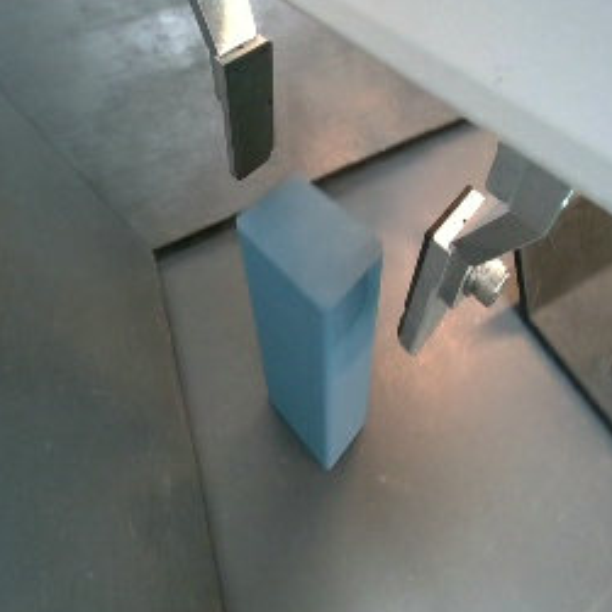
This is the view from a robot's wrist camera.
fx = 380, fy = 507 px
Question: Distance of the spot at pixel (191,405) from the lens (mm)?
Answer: 222 millimeters

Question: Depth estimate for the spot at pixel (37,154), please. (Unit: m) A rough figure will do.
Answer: 0.24 meters

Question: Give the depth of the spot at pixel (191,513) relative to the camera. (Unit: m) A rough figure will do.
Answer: 0.18 meters

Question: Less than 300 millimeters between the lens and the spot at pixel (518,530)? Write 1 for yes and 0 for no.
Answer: 1

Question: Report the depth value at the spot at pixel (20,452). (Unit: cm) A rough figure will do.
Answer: 14 centimeters

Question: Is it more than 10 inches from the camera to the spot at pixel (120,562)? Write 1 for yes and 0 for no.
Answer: 0

